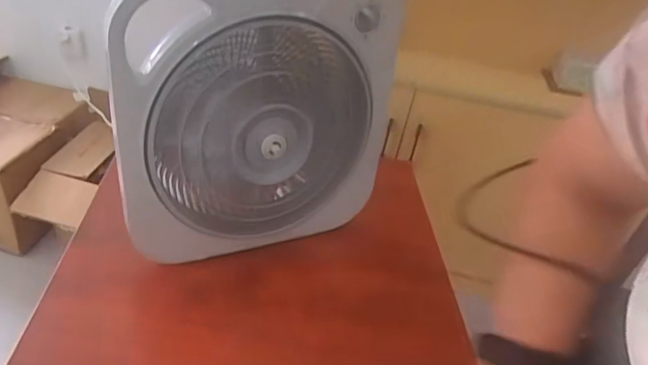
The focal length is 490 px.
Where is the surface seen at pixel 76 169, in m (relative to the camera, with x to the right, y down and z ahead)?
(-0.716, -0.037, 1.338)

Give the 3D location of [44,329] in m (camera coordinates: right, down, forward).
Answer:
(-0.297, 0.157, 0.495)

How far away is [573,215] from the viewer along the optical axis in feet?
1.277

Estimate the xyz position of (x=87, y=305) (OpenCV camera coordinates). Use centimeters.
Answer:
(-26.8, 14.0, 53.2)

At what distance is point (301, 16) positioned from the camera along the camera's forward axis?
50.5cm

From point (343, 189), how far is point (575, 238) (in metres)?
0.311

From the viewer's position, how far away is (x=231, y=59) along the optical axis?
1.620ft

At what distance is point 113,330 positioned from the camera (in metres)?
0.516

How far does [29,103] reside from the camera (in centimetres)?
141.5

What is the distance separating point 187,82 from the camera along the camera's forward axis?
18.99 inches

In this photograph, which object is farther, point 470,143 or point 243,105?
point 470,143

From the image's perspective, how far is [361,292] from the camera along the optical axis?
63.6cm

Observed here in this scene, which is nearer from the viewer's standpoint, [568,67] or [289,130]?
[289,130]

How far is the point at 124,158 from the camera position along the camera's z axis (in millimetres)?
484

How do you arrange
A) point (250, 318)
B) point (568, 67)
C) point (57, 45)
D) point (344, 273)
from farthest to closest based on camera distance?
1. point (57, 45)
2. point (568, 67)
3. point (344, 273)
4. point (250, 318)

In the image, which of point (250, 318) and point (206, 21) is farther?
point (250, 318)

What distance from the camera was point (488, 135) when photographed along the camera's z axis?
4.756 ft

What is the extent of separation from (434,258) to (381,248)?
0.072 meters

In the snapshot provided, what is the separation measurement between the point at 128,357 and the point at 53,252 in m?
1.142

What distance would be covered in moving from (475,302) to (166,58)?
14.38 inches

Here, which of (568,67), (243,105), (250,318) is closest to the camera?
(243,105)

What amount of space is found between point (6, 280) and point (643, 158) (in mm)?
1650

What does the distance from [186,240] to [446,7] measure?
104.3 cm
